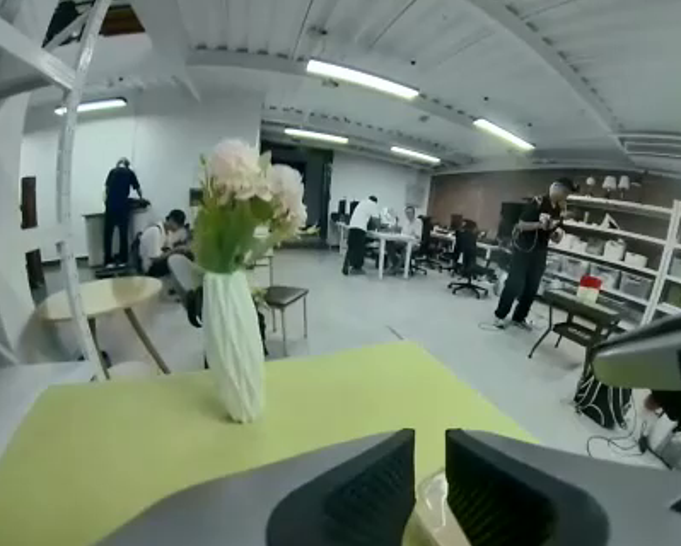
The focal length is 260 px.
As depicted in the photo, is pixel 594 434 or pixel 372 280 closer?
pixel 594 434

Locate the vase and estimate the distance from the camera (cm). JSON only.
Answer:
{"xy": [232, 365], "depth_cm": 31.2}

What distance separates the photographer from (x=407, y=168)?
18.121 feet

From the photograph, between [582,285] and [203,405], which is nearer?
[203,405]

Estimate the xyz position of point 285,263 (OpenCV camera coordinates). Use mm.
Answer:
(-1004, -177, 4913)

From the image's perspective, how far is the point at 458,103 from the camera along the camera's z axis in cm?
317.1

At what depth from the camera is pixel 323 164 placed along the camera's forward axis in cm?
565.0

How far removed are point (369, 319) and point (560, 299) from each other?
1.799 metres

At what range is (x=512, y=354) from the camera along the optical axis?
1873mm

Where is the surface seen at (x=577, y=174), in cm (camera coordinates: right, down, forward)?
(378.9, -184.8, 304.2)

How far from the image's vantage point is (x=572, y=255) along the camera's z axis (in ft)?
9.572

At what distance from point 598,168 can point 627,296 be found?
2237 millimetres

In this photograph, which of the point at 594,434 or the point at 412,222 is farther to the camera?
the point at 412,222

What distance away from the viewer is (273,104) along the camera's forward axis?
4348 millimetres

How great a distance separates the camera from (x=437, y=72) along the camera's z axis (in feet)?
8.420

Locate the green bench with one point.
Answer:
(110, 444)

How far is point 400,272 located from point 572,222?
3.122 meters

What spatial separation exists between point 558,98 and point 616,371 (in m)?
3.735

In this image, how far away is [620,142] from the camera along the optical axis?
1953mm
